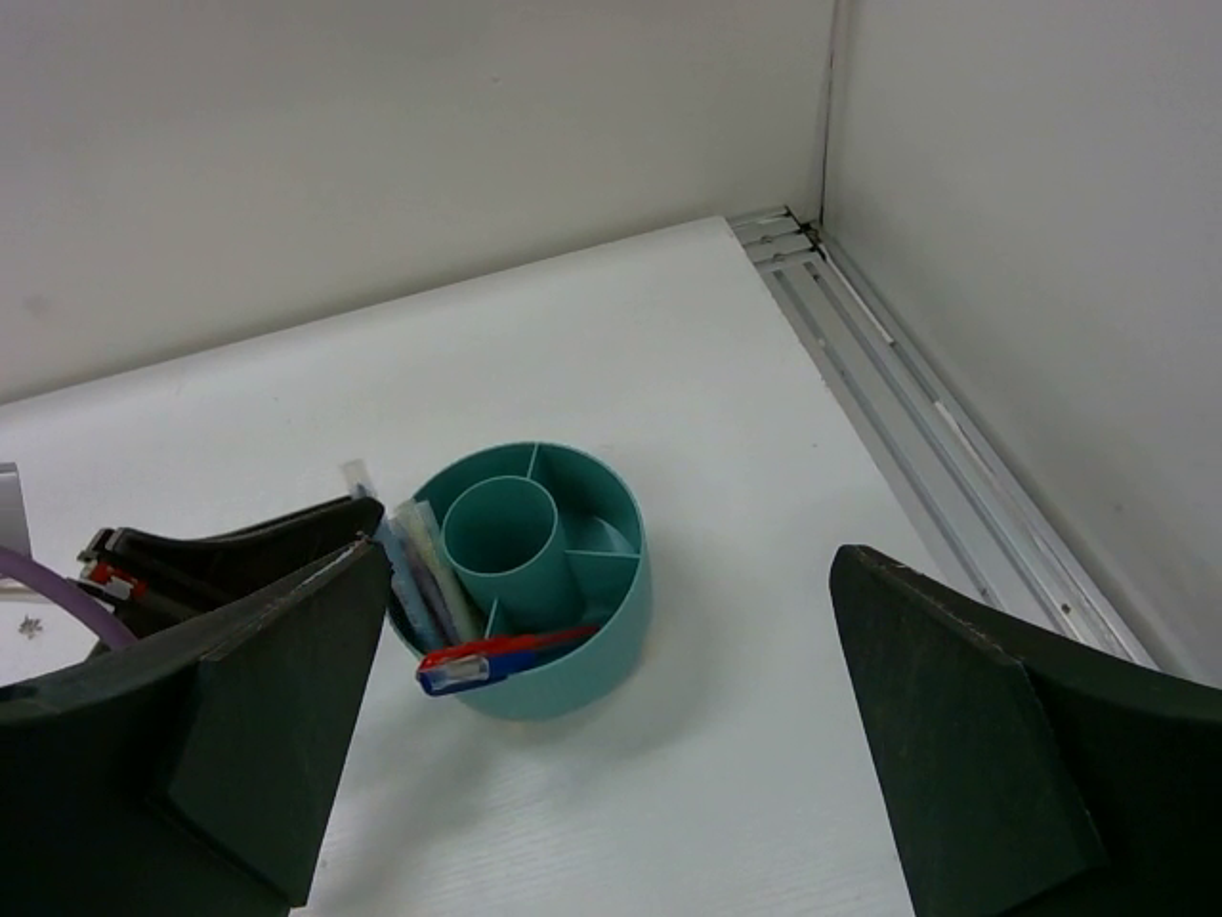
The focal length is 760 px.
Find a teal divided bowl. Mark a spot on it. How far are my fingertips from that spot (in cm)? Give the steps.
Where the fingertips would meet: pixel (604, 561), depth ≈ 14.9 cm
Teal divided bowl: pixel (531, 501), depth ≈ 41.7 cm
Ahead = object depth - fingertip depth = 41.7 - 14.9 = 26.8 cm
Right of the fingertips ≈ -4.0 cm
Down from the fingertips ≈ 0.5 cm
Straight-line distance = √(ahead² + right² + down²) = √(26.8² + (-4.0)² + 0.5²) = 27.1 cm
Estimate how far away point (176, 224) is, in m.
0.606
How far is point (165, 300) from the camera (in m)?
0.656
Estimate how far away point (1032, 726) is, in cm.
7.9
